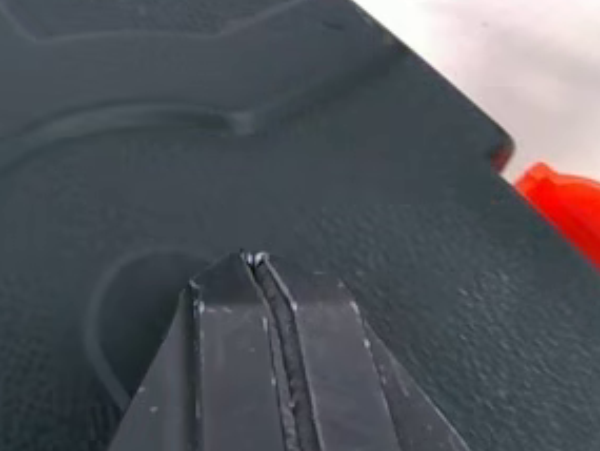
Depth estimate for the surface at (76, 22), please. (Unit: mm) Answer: About 134 mm
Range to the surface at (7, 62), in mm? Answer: About 121 mm
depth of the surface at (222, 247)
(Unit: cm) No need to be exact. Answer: About 11 cm
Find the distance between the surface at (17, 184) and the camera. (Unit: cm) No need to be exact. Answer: About 11 cm
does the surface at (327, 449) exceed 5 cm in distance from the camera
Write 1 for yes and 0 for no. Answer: 1
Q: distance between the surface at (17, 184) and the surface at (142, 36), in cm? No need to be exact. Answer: About 4 cm
